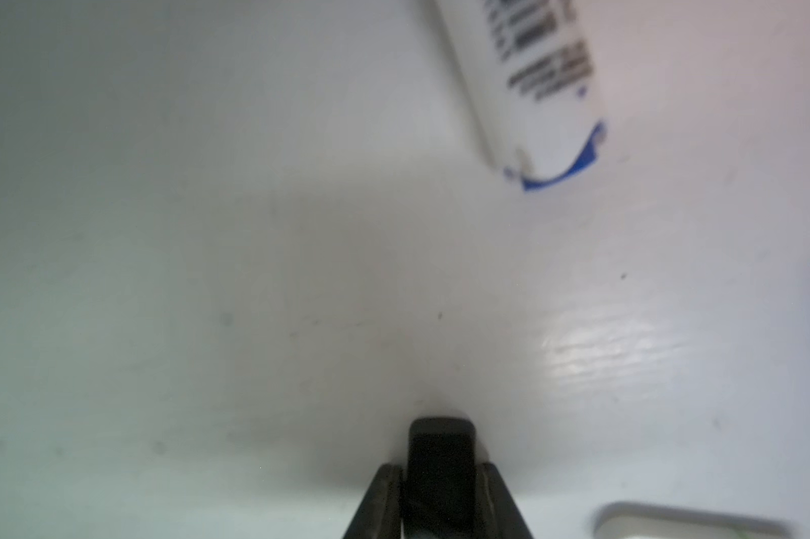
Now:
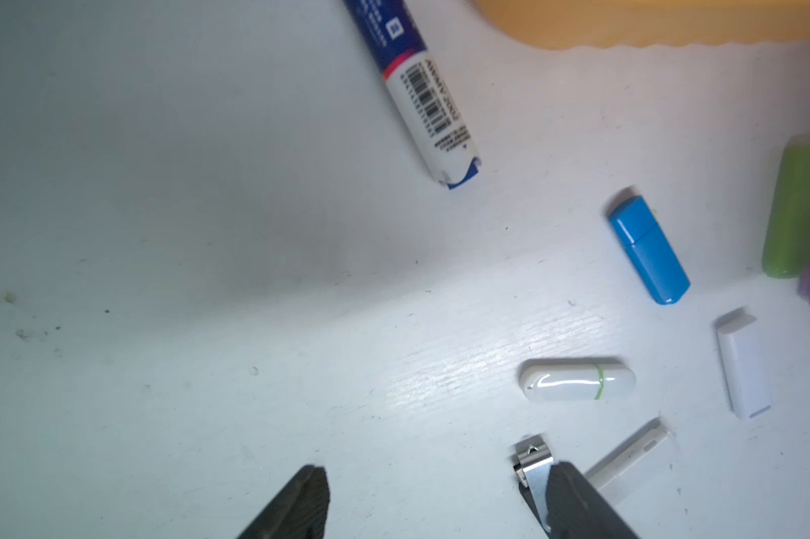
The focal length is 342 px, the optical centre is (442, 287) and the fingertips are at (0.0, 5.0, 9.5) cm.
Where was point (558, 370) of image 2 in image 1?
[671, 536]
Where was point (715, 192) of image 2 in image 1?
out of view
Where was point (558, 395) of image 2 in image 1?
out of view
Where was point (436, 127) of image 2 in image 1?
[518, 35]
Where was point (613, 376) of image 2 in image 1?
out of view
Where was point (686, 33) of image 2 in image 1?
out of view
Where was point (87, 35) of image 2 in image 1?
out of view
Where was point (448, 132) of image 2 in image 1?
[547, 52]
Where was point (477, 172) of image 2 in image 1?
[593, 159]
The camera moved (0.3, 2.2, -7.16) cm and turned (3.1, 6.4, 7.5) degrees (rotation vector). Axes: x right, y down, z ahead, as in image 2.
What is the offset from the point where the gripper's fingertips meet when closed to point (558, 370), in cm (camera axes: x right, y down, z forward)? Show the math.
Same point in image 1: (671, 536)
Lens distortion: small
Corrected for the turn = (671, 536) rotated by (-3.1, -6.4, -7.5) degrees = (656, 517)
Parallax in y = 517 − 370 = 147 px
Pixels from centre = 517 − 287 = 230 px
Depth = (focal length × move down − pixels from centre × move ahead) ÷ parallax = (342 × 2.2 − 230 × (-7.16)) ÷ 147 = (752.4 − (-1646.8)) ÷ 147 = 2399.2 ÷ 147 = 16.3 cm
Right of the camera ≈ 5.6 cm
Down from the camera ≈ 3.7 cm
From the fingertips = (right, down, depth) − fingertips = (5.6, 3.7, 16.3) − (0.0, 5.0, 9.5) = (5.6, -1.3, 6.8) cm
Would closing now pinch that exact spot? no
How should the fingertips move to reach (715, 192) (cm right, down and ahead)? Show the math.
Same point in image 1: out of view, so can't triangulate
Depth by eye ≈ 16.0 cm
Right of the camera ≈ 12.9 cm
Down from the camera ≈ -4.2 cm
From the fingertips = (right, down, depth) − fingertips = (12.9, -4.2, 16.0) − (0.0, 5.0, 9.5) = (12.9, -9.2, 6.5) cm
Would closing now pinch that exact spot? no
